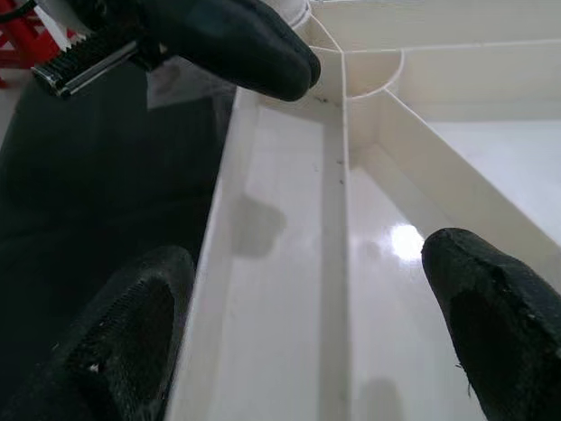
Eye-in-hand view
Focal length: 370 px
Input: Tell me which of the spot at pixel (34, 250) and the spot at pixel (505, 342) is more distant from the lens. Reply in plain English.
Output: Of the pair the spot at pixel (34, 250) and the spot at pixel (505, 342), the one farther out is the spot at pixel (34, 250).
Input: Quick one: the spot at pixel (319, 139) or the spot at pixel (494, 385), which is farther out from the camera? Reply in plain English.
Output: Between the spot at pixel (494, 385) and the spot at pixel (319, 139), the more distant from the lens is the spot at pixel (319, 139).
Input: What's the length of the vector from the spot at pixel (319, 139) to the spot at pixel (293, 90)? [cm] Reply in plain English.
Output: Measured point to point, the spot at pixel (319, 139) and the spot at pixel (293, 90) are 10.0 cm apart.
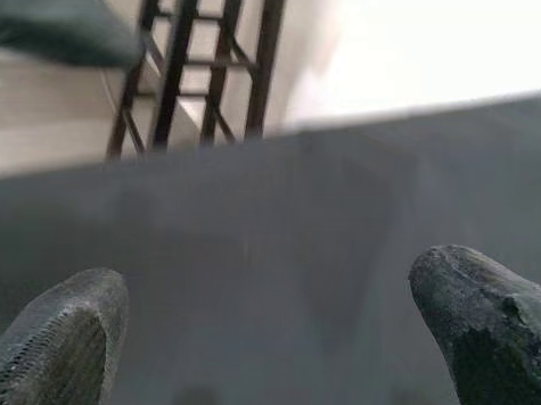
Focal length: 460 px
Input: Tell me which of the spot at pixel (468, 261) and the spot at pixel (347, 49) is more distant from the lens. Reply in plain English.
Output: Of the pair the spot at pixel (468, 261) and the spot at pixel (347, 49), the one farther out is the spot at pixel (347, 49).
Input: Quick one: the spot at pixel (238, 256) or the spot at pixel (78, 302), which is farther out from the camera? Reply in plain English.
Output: Between the spot at pixel (78, 302) and the spot at pixel (238, 256), the more distant from the lens is the spot at pixel (238, 256).
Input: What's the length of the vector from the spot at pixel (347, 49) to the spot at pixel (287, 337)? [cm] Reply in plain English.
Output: Measured point to point, the spot at pixel (347, 49) and the spot at pixel (287, 337) are 74.6 cm apart.
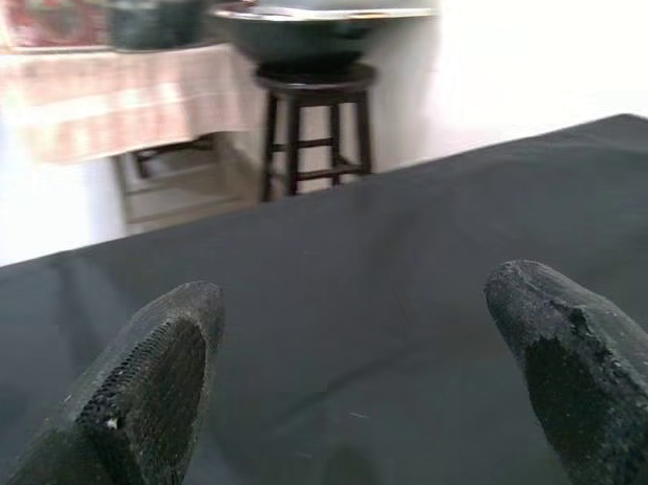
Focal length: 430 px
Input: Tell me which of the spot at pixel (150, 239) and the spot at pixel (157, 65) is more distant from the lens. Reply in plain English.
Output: Of the pair the spot at pixel (150, 239) and the spot at pixel (157, 65), the one farther out is the spot at pixel (157, 65).
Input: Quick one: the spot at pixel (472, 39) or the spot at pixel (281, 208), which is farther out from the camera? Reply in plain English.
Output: Between the spot at pixel (281, 208) and the spot at pixel (472, 39), the more distant from the lens is the spot at pixel (472, 39).
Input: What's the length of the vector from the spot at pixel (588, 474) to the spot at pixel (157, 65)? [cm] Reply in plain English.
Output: Measured point to point, the spot at pixel (588, 474) and the spot at pixel (157, 65) are 108.0 cm apart.
